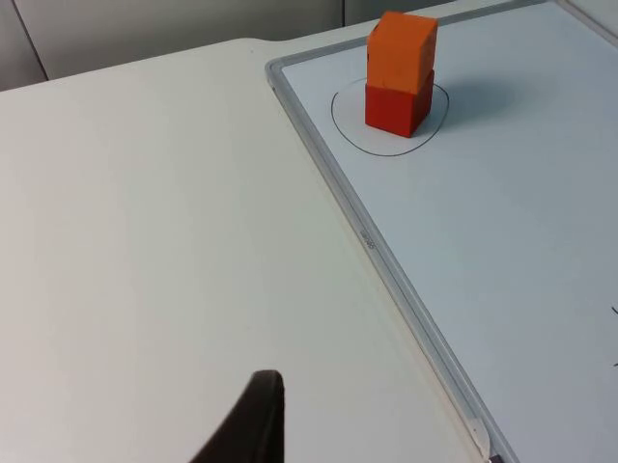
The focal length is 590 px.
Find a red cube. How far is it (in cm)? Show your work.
Pixel: (396, 111)
Opposite edges: (365, 98), (430, 105)
Size in pixels = sqrt((430 - 365)**2 + (105 - 98)**2) = 65 px
True size ~ 6.7 cm
Depth = focal length * true size / size in pixels = 590 * 6.7 / 65 = 60.8 cm
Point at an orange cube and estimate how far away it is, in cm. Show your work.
Pixel: (402, 40)
Opposite edges: (367, 46), (434, 57)
Size in pixels = sqrt((434 - 367)**2 + (57 - 46)**2) = 68 px
True size ~ 6.3 cm
Depth = focal length * true size / size in pixels = 590 * 6.3 / 68 = 54.7 cm
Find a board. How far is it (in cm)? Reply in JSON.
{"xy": [486, 226], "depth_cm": 50.3}
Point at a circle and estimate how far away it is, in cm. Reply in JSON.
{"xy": [372, 140], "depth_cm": 58.5}
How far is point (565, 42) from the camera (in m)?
0.68
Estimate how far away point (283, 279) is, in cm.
48.2
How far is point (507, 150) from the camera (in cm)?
56.3
